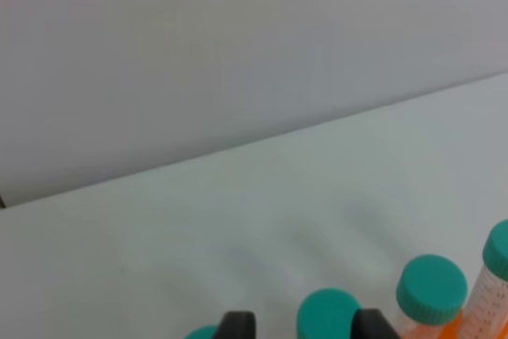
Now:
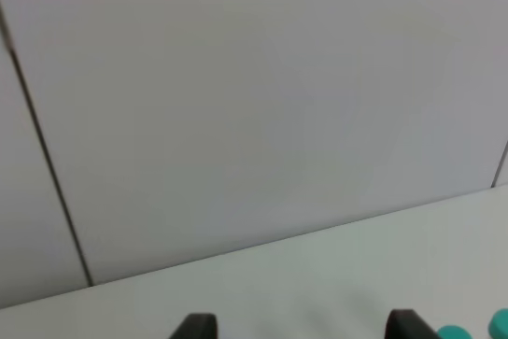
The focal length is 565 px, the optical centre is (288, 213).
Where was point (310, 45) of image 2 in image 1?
out of view
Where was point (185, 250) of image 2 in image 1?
[128, 157]
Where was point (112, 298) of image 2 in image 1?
[29, 221]
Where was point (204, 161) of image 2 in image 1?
[136, 19]
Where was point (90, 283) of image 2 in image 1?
[0, 204]
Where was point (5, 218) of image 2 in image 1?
out of view
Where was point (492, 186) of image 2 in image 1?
out of view
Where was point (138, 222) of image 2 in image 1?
[53, 115]
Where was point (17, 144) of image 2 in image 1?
out of view
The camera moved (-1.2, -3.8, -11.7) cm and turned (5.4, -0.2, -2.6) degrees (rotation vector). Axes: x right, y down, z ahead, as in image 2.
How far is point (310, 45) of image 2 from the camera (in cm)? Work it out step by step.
Match in image 1: out of view, so can't triangulate
Depth by eye ≈ 39.6 cm
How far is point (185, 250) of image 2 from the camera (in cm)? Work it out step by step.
Match in image 1: (128, 157)
Lens distortion: small
Without the rotation = (128, 157) rotated by (-5.4, 0.2, 2.6) degrees = (132, 203)
Shift in x = 132 − 185 = -53 px
Pixels from centre = 132 − 288 = -156 px
Depth = (focal length × move right − pixels from centre × move ahead) ÷ shift = (565 × (-1.2) − (-156) × (-11.7)) ÷ (-53) = (-678 − 1825.2) ÷ (-53) = -2503.2 ÷ (-53) = 47.2 cm
